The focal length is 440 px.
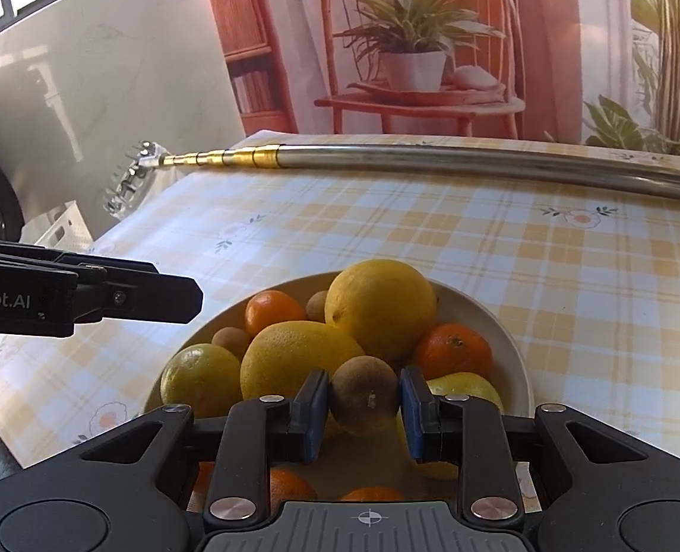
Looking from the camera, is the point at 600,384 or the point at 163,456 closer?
the point at 163,456

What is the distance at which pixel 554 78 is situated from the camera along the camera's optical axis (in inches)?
26.38

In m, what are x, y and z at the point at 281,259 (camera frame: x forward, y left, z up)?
(0.368, 0.049, 0.014)

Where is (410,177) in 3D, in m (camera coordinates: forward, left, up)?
(0.446, -0.072, 0.102)

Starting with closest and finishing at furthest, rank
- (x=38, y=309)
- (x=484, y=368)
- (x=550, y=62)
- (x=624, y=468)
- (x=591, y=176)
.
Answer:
(x=624, y=468)
(x=38, y=309)
(x=484, y=368)
(x=591, y=176)
(x=550, y=62)

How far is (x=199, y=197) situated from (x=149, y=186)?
23.5 cm

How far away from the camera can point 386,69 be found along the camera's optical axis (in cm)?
83.7

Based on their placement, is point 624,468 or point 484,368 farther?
point 484,368

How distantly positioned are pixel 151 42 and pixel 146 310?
1344 millimetres

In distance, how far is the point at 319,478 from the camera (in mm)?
193

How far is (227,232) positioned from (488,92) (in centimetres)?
59.1

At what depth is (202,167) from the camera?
2.017ft

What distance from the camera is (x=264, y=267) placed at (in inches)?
14.33

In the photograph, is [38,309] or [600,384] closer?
[38,309]

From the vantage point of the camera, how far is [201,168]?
24.22 inches

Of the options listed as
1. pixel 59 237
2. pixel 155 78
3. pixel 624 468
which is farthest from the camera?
pixel 155 78

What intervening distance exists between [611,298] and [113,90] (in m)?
1.44

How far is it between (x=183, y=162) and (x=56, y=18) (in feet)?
3.30

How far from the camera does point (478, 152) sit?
0.41 meters

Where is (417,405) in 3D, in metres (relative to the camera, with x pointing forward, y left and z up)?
(0.099, -0.018, -0.030)

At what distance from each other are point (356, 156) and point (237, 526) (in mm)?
456

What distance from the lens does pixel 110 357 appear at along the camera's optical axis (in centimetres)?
30.8

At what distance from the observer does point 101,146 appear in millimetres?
1278
